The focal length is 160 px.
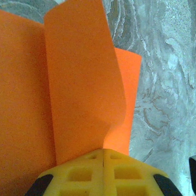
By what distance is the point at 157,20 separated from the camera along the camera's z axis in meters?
0.117

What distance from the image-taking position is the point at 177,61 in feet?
0.521

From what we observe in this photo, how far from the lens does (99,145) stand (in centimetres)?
8.4

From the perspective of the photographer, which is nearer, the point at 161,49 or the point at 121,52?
the point at 121,52

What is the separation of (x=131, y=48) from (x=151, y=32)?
2.7 cm

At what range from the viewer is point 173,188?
0.179 feet

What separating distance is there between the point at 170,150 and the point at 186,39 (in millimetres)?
129

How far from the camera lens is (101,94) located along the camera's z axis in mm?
70

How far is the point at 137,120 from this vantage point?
12.2cm

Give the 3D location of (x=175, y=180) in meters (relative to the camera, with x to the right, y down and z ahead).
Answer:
(0.117, 0.124, 0.236)

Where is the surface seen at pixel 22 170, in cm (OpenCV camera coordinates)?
(-3.0, 2.9, 6.3)

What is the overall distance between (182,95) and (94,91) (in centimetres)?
15.9

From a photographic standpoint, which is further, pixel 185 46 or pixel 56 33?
pixel 185 46

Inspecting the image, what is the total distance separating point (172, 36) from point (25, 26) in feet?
0.422

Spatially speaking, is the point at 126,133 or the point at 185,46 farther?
the point at 185,46

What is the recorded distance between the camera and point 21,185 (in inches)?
2.53

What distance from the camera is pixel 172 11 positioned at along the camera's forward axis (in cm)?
13.3
